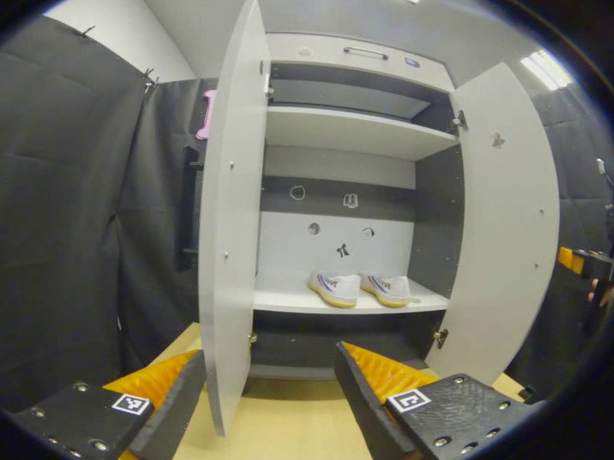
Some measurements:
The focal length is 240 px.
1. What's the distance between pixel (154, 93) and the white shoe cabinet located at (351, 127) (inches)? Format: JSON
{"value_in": 46.3}
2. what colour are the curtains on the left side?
The curtains on the left are black.
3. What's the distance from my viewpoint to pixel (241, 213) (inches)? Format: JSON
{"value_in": 12.1}
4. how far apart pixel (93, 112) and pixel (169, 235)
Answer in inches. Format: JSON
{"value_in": 31.1}
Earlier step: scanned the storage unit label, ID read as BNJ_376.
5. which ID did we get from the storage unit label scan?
BNJ_376
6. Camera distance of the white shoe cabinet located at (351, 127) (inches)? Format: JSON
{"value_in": 22.9}
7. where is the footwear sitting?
It's on a white shelf inside the open cabinet.
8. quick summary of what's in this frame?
A white and grey cabinet stands with its doors open and a pair of shoes on a shelf, with black and orange gripper jaws in the foreground and dark curtains around.
